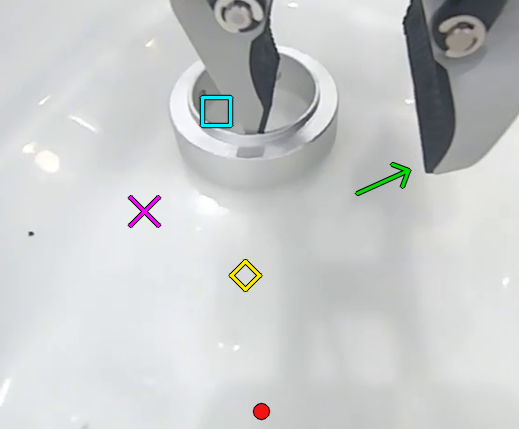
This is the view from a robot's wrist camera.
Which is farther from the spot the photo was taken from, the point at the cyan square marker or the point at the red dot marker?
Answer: The point at the cyan square marker, by depth.
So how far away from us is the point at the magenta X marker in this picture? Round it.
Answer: 5 inches, roughly.
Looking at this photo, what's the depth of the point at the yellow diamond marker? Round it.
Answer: It's 5 inches away.
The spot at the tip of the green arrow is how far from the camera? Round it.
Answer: 5 inches.
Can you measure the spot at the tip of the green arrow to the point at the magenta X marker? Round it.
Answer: approx 3 inches
